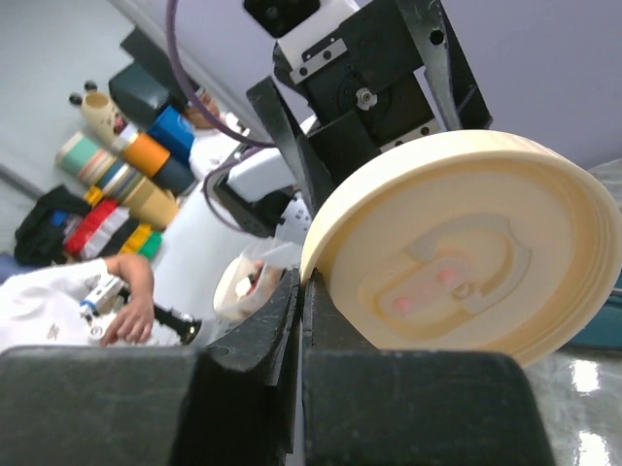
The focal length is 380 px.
**Question:** For this image, determine the depth of point (496,228).
a. 9.3 cm
b. 14.0 cm
**Answer:** b.

**Question:** For this image, determine the depth of point (467,331).
a. 3.6 cm
b. 7.8 cm
c. 16.9 cm
d. 36.6 cm
**Answer:** c.

**Question:** For this image, determine the depth of point (165,99).
a. 251.1 cm
b. 161.2 cm
c. 391.3 cm
**Answer:** a.

